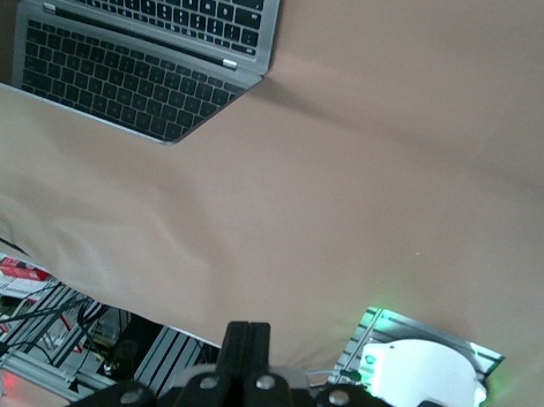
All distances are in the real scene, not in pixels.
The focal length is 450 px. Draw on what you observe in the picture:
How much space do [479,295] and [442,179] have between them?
18.4cm

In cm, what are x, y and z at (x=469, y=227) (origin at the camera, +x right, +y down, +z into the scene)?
(22.6, 2.8, 50.7)

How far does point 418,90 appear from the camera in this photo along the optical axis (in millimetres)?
429

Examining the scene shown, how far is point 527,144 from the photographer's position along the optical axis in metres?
0.427

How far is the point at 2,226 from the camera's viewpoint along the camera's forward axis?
2.691 feet

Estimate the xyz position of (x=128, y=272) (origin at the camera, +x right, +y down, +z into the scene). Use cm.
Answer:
(-24.8, 12.0, 78.2)

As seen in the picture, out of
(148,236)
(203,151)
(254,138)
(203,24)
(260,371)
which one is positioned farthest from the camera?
(148,236)

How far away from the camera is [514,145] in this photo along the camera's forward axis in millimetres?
432

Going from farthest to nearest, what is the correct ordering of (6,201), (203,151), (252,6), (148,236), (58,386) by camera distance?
(58,386) → (6,201) → (148,236) → (203,151) → (252,6)

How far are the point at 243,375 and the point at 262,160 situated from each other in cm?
42.8

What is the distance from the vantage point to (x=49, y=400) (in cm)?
137.1

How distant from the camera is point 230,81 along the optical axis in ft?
1.433

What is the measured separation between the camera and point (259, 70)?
462 millimetres

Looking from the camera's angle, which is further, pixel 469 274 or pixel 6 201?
pixel 6 201

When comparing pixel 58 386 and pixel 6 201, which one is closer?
pixel 6 201

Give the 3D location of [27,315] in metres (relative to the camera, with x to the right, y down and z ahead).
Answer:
(-0.764, 0.349, 1.412)

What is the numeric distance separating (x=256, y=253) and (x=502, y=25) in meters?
0.417

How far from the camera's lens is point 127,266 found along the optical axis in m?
0.772

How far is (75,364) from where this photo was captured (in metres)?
1.448

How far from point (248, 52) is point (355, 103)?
0.121 meters

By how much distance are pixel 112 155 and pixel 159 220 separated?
0.119 metres

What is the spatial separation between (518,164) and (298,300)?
0.369 meters

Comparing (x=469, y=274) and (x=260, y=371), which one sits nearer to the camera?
(x=260, y=371)
